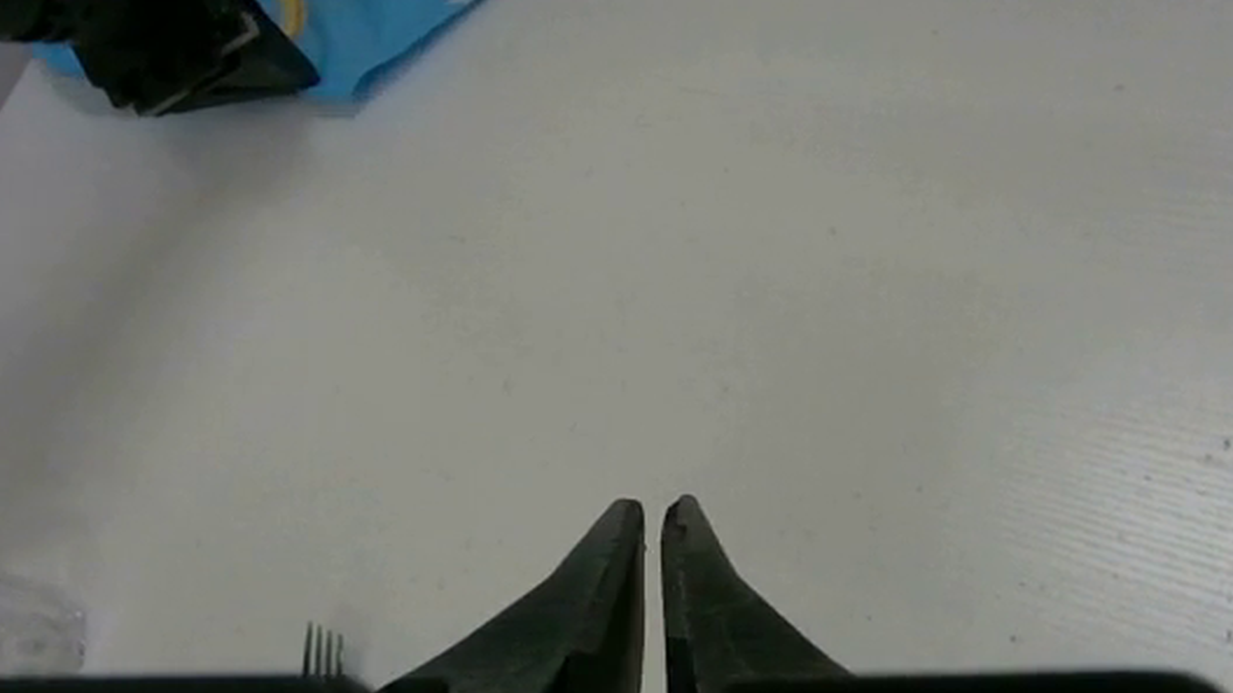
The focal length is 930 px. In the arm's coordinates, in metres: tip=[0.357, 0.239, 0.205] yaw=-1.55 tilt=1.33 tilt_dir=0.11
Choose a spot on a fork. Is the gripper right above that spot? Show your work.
Fork: at (321, 645)
Going straight down, the gripper lands at: (856, 675)
Error right in the picture ≈ -0.215 m
Error up in the picture ≈ 0.024 m
Picture right, in the arm's axes = (cos(yaw), sin(yaw)) = (cos(-1.55), sin(-1.55)) = (0.021, -1.000)
Picture up, in the arm's axes = (-sin(yaw), cos(yaw)) = (1.000, 0.021)
Move = error right · picture right + error up · picture up = -0.215 · (0.021, -1.000) + 0.024 · (1.000, 0.021) = (0.019, 0.216) m
Target = tip + move = (0.357, 0.239) + (0.019, 0.216) = (0.376, 0.455) m
Distance to move = √(0.019² + 0.216²) = 0.217 m
Lined up (within 0.02 m)? 0.217 ≥ 0.02, so no
